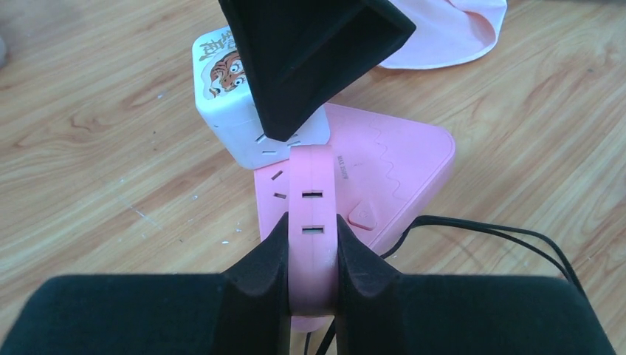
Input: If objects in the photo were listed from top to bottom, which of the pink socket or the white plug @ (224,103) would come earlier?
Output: the white plug
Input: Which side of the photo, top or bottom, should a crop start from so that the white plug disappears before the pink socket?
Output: top
